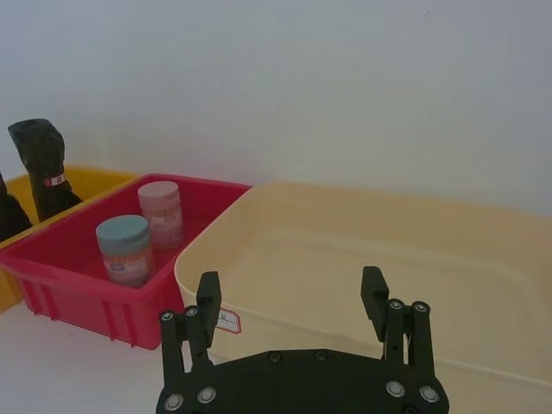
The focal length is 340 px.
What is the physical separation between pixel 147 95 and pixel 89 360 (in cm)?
34.6

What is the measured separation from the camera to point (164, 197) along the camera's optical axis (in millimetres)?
413

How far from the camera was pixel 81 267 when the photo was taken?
404 millimetres

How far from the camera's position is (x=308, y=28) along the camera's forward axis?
384 millimetres

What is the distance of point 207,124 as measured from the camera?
0.474m

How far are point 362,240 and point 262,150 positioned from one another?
183mm

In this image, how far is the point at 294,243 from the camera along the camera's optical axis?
464 millimetres

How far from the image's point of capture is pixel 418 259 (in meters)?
0.428

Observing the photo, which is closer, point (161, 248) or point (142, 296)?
point (142, 296)

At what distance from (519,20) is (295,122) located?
248mm

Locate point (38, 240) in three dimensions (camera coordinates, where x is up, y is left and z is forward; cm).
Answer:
(-3.5, 24.9, 34.9)

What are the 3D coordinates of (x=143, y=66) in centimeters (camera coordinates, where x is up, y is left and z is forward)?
(19.3, 18.4, 46.2)

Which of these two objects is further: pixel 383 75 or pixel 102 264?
pixel 102 264

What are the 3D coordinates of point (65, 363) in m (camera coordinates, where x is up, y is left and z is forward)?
(-0.139, 0.187, 0.297)

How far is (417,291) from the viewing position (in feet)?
1.238

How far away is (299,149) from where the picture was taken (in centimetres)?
45.3

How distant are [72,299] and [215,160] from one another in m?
0.260

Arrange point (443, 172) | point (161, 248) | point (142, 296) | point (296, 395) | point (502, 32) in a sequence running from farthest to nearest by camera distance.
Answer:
point (161, 248), point (443, 172), point (502, 32), point (142, 296), point (296, 395)

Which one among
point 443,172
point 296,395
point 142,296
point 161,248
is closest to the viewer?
point 296,395

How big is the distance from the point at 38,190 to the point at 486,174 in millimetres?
550

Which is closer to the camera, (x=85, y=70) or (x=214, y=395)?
(x=214, y=395)

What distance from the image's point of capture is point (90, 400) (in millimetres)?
271

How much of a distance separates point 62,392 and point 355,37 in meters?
0.441
